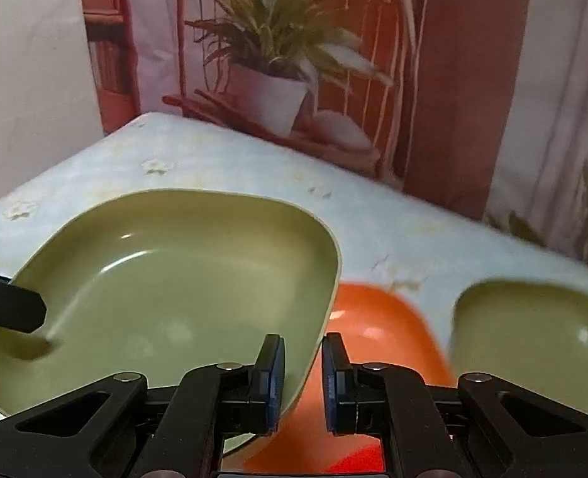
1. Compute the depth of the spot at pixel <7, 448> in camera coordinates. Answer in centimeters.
5.8 cm
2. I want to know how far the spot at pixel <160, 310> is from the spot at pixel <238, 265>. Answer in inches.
1.4 in
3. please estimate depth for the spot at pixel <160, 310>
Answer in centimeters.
17.2 cm
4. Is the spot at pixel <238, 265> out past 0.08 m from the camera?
Yes
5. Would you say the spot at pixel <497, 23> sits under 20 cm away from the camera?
No
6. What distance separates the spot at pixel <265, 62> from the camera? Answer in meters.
0.630 m
